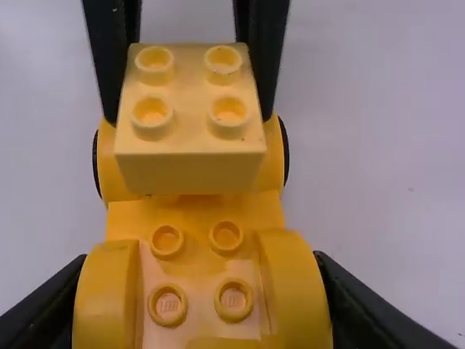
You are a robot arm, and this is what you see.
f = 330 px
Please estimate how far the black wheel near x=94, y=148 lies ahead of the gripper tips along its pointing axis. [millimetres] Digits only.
19
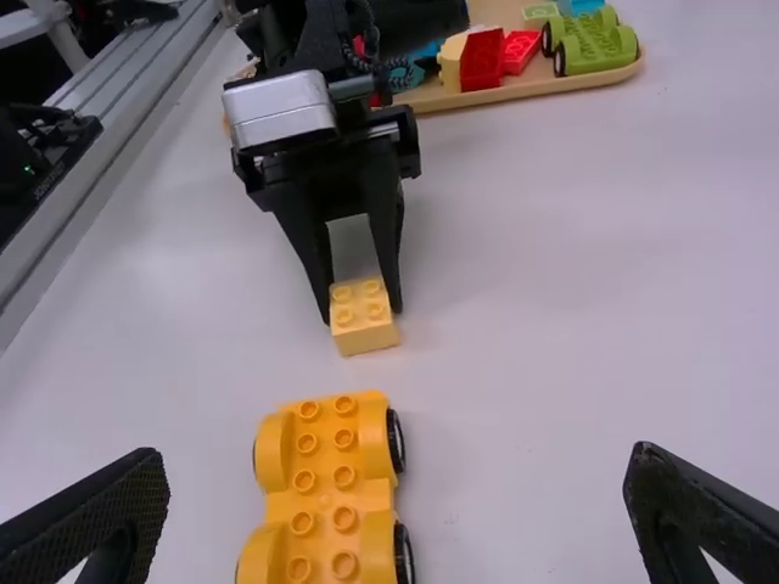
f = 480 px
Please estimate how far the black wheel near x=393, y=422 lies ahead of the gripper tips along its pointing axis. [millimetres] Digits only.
86
